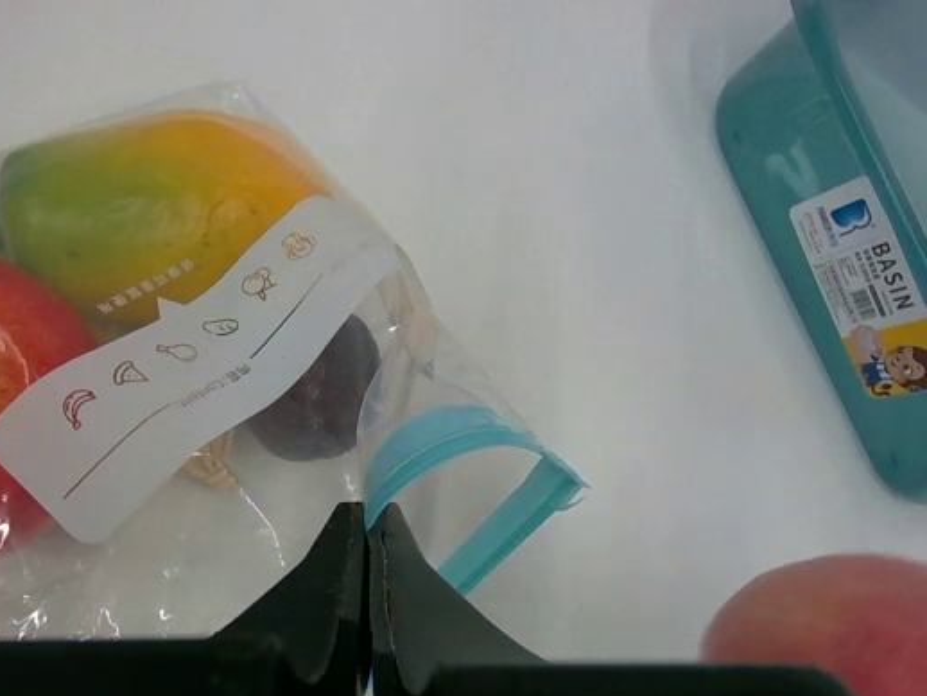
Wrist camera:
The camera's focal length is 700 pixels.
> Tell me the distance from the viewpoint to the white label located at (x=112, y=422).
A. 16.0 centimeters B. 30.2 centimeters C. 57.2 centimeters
A
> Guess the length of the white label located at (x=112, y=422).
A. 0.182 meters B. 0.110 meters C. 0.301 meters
B
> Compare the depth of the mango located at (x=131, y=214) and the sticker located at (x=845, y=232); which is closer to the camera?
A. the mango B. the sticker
A
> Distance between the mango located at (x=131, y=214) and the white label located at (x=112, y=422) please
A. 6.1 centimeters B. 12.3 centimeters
A
